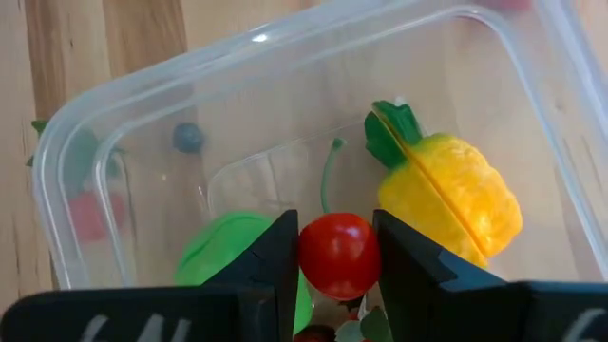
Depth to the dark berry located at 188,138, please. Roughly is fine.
About 16 cm.
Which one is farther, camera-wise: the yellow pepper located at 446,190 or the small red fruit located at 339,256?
The yellow pepper is deeper.
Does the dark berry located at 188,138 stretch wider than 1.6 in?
Nope
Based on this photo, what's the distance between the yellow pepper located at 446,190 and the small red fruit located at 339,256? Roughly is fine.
I'd say 5 cm.
